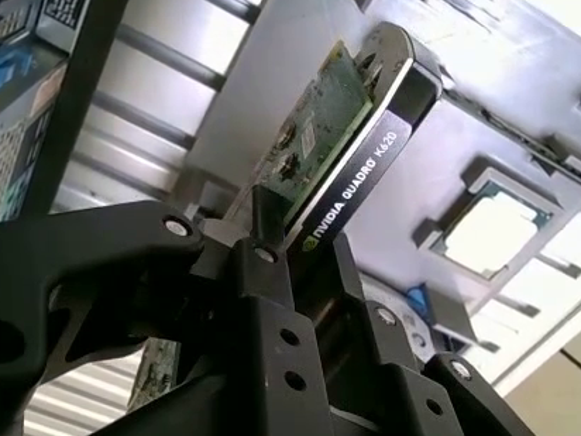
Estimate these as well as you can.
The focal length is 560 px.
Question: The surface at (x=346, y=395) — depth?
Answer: 10.6cm

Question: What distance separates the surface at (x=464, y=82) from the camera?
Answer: 29.2cm

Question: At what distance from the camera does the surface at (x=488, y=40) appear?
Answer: 28.2cm

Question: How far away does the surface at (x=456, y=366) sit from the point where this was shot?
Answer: 11.3cm

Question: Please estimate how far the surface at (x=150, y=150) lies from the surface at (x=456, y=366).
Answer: 24.7cm

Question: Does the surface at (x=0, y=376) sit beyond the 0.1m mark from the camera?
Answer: no

